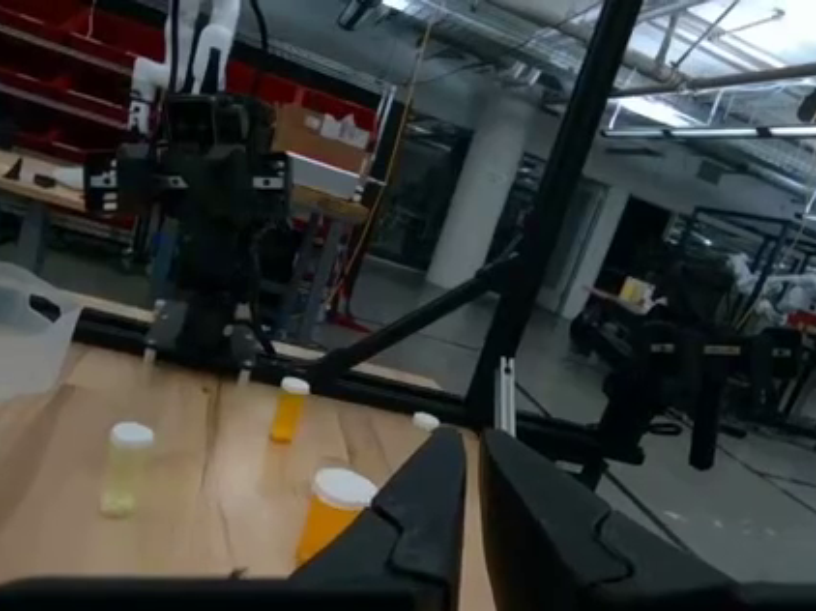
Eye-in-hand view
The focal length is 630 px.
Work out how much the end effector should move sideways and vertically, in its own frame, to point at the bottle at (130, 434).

20.4 centimetres to the left and 13.7 centimetres down

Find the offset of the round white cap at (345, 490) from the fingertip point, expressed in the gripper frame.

6.2 centimetres to the left, 17.7 centimetres down and 27.3 centimetres forward

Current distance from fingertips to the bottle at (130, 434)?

36.9 centimetres

